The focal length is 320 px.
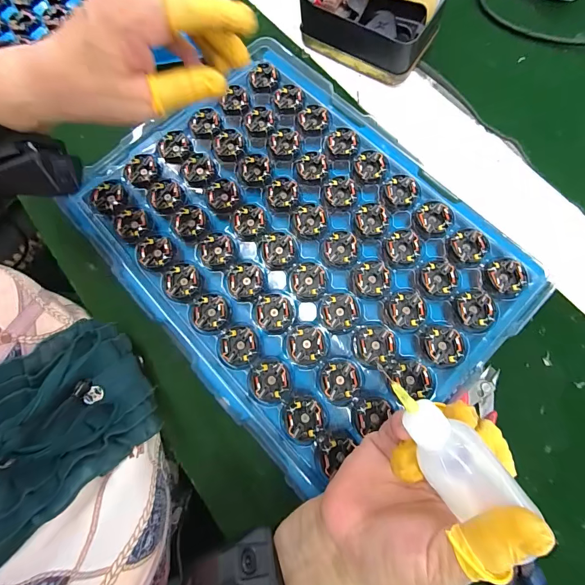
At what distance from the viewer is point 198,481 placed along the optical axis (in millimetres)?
287

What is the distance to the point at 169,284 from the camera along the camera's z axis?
0.287m

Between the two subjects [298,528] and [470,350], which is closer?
[298,528]

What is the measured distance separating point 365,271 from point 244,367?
0.130m

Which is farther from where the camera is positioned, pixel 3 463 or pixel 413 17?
pixel 413 17

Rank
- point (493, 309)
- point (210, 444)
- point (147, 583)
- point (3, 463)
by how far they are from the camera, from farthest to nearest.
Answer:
point (210, 444) → point (493, 309) → point (147, 583) → point (3, 463)

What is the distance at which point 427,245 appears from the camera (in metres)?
0.279

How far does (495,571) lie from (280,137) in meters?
0.335

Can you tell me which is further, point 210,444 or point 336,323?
point 210,444

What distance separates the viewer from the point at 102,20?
167 millimetres

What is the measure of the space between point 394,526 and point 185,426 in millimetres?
194

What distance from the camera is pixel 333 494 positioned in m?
0.211

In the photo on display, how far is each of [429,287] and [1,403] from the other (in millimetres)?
294

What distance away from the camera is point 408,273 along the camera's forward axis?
0.972 feet

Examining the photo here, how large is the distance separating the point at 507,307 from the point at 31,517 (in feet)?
1.103

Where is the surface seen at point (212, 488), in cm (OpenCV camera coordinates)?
(-6.4, 15.7, 28.3)

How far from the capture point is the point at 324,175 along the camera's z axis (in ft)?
0.974

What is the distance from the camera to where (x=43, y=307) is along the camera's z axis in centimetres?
23.6

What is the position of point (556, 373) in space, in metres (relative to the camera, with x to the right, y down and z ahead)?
(0.232, 0.069, 0.278)

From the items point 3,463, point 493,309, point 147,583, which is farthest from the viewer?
point 493,309

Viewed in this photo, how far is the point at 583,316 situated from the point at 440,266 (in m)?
0.145

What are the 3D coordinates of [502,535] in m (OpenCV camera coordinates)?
(0.093, 0.105, 0.148)

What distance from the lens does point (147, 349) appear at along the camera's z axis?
0.317 meters
